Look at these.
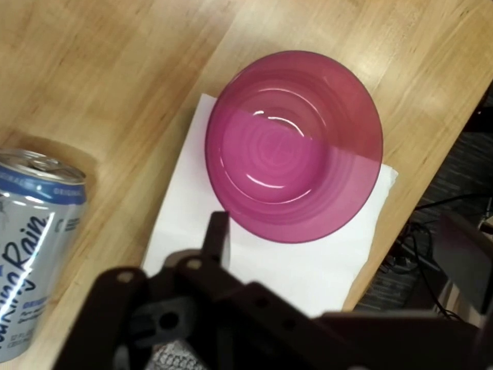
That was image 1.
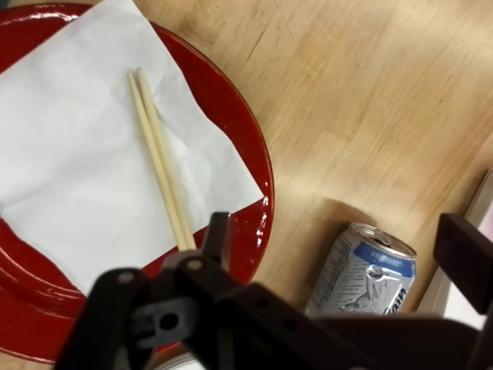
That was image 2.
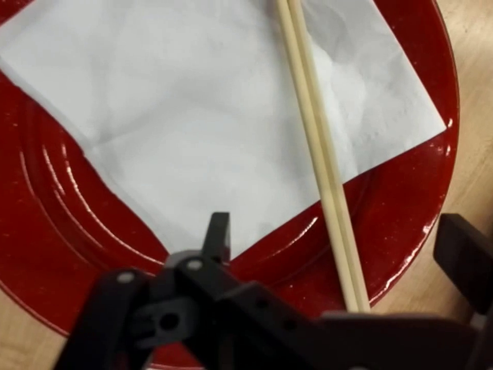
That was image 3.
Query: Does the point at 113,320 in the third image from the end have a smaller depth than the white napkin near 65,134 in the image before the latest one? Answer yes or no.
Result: yes
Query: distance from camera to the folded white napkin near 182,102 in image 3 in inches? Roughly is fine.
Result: 8
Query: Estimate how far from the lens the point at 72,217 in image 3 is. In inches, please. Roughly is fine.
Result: 8
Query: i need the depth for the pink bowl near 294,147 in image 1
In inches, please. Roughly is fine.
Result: 11
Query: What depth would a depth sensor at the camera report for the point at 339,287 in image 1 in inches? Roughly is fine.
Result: 12
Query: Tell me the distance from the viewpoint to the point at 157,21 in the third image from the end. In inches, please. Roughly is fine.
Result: 11
